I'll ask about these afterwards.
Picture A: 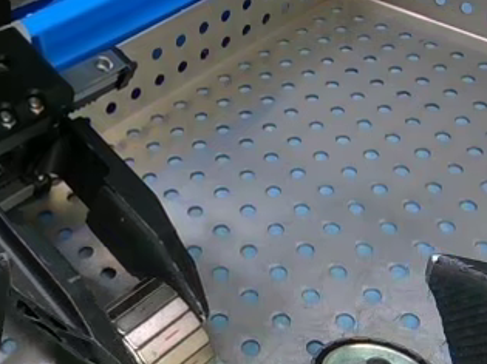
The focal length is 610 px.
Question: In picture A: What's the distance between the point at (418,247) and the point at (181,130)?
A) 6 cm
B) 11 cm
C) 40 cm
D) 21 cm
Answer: B)

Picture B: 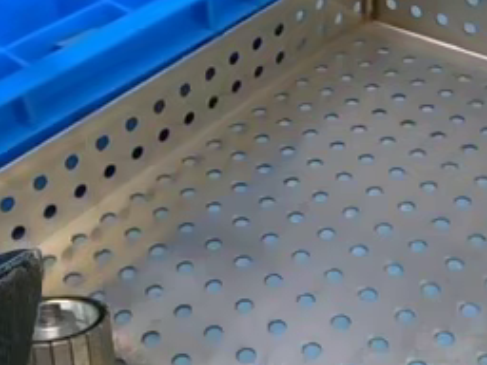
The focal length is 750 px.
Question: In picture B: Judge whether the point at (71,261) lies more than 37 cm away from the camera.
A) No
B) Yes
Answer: A)

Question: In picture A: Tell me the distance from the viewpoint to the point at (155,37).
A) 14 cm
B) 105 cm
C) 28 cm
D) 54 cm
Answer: C)

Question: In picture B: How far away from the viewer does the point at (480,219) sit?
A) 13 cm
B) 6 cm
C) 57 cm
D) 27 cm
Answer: D)

